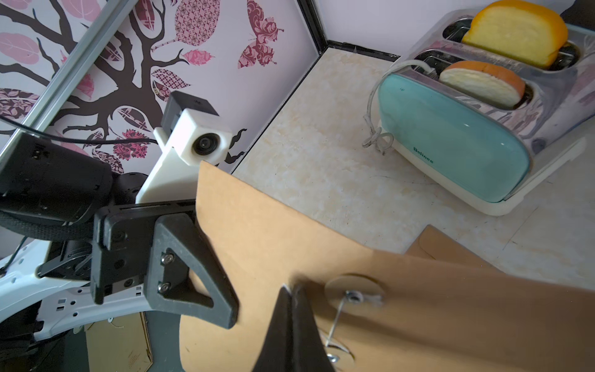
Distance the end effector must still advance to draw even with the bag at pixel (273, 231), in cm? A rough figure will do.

2 cm.

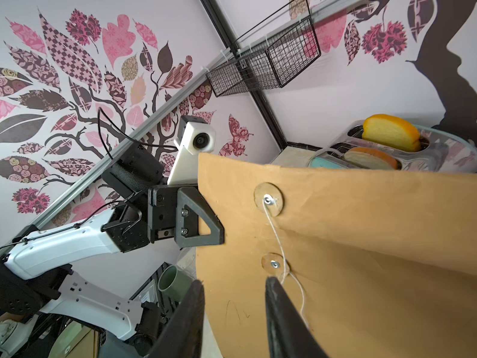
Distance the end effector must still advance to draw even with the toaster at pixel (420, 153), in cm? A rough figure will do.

26 cm.

